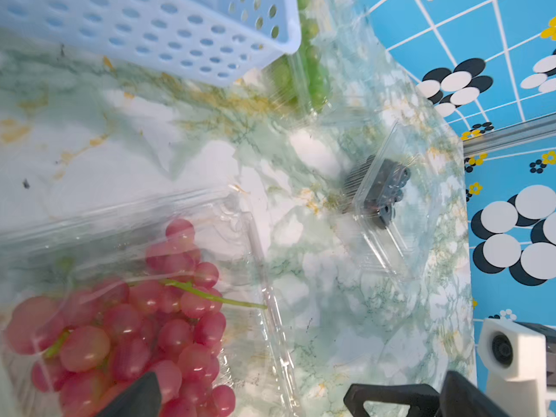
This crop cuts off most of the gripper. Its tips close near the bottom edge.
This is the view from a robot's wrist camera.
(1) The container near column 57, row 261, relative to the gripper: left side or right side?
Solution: Pretty sure it's left.
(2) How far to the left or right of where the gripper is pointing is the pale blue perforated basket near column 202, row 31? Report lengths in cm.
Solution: 5.7 centimeters left to line up with the pale blue perforated basket near column 202, row 31.
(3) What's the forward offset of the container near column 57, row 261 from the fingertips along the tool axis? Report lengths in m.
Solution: The container near column 57, row 261: 0.076 meters.
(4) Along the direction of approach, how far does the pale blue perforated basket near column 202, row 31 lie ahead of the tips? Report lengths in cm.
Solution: 14.7 centimeters or so.
